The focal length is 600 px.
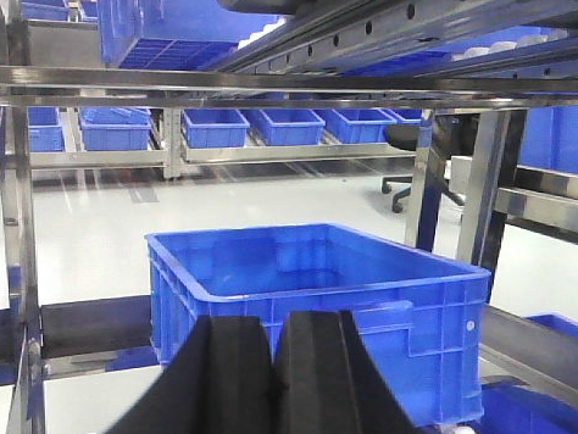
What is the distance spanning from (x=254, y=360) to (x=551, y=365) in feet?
2.948

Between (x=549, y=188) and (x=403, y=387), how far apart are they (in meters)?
0.520

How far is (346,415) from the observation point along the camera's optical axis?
0.286 ft

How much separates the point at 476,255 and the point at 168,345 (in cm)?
56.8

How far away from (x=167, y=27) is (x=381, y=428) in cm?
50.8

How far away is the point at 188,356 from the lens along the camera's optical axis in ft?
0.335

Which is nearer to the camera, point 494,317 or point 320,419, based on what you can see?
point 320,419

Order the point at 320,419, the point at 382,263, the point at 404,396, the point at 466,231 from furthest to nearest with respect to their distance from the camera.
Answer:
the point at 466,231 > the point at 382,263 > the point at 404,396 > the point at 320,419

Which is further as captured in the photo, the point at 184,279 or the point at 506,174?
the point at 506,174

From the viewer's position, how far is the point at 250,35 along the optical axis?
564 millimetres

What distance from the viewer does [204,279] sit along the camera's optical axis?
96.4 centimetres

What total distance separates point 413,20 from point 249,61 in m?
0.211

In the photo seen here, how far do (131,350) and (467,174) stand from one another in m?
0.667

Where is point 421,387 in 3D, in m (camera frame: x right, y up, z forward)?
(0.143, -0.183, 0.659)

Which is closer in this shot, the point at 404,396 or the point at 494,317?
the point at 404,396

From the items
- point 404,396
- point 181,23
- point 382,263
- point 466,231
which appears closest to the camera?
point 181,23

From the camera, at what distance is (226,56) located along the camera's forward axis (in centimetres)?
58.2

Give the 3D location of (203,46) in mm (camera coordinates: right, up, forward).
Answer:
(-82, 163, 569)

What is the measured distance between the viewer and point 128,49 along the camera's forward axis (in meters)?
0.571

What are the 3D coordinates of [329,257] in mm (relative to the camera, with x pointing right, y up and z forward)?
(71, -70, 1030)

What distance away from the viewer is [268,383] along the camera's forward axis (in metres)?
0.099

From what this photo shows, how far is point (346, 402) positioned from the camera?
0.090 meters

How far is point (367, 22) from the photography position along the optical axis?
0.433m
